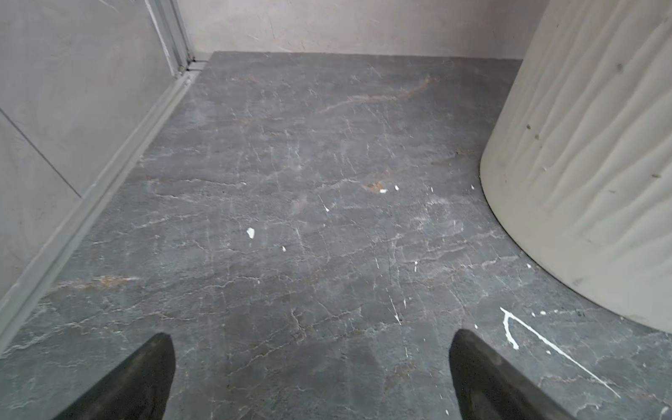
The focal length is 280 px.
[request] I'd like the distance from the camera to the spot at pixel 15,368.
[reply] 17.7 centimeters
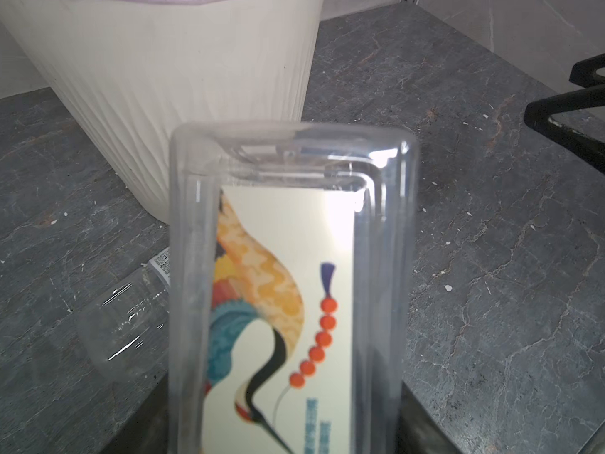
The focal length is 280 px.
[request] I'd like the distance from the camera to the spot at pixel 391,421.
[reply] 6.5 centimeters
